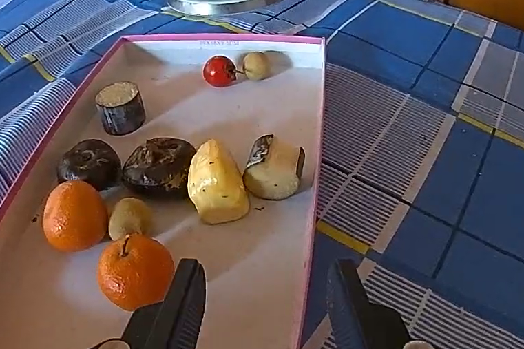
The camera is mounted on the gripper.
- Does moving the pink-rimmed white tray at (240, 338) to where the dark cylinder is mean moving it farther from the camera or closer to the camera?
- farther
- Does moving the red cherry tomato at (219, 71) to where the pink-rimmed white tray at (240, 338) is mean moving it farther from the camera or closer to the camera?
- closer
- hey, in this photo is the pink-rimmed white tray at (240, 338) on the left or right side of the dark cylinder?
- right
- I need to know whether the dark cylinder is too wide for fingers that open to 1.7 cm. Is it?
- yes
